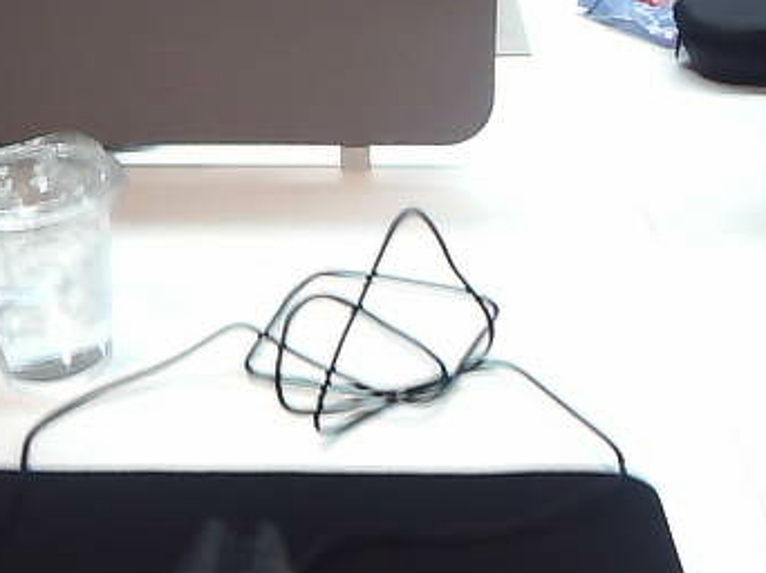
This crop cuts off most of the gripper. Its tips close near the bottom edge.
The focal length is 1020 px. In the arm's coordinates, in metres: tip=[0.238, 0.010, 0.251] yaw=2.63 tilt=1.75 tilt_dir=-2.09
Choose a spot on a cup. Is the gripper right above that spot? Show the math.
Cup: pixel (25, 209)
Spot straight below the gripper: below the picture
Error right in the picture: about -0.150 m
Error up in the picture: about 0.365 m
Picture right, in the arm's axes = (cos(yaw), sin(yaw)) = (cos(2.63), sin(2.63)) = (-0.872, 0.490)
Picture up, in the arm's axes = (-sin(yaw), cos(yaw)) = (-0.490, -0.872)
Move = error right * picture right + error up * picture up = -0.150 * (-0.872, 0.490) + 0.365 * (-0.490, -0.872) = (-0.048, -0.392) m
Target = tip + move = (0.238, 0.010) + (-0.048, -0.392) = (0.190, -0.382) m
Length of the move = sqrt((-0.048)^2 + (-0.392)^2) = 0.395 m
Lined up (within 0.02 m)? 0.395 >= 0.02, so no
